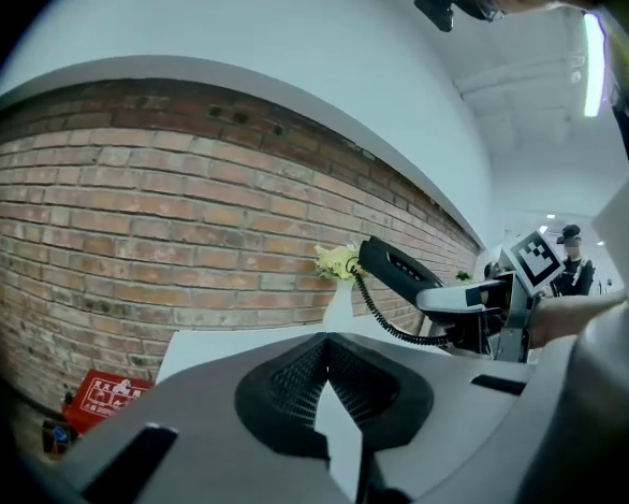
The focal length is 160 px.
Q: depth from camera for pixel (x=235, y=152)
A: I'd estimate 38.1 cm.
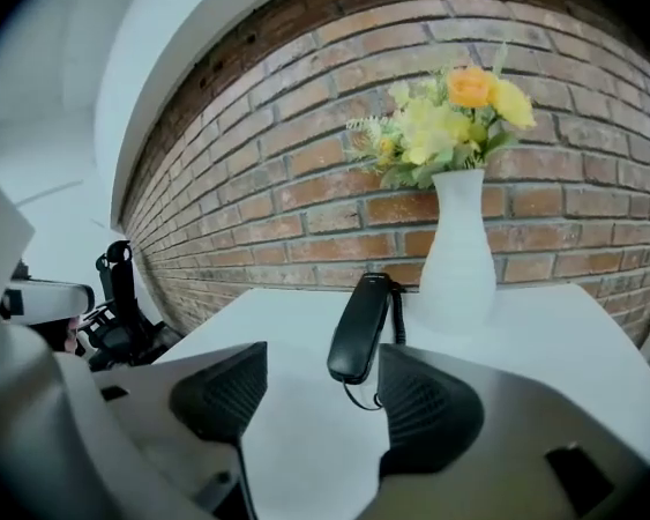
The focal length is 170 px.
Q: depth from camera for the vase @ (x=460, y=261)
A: I'd estimate 16.8 cm.
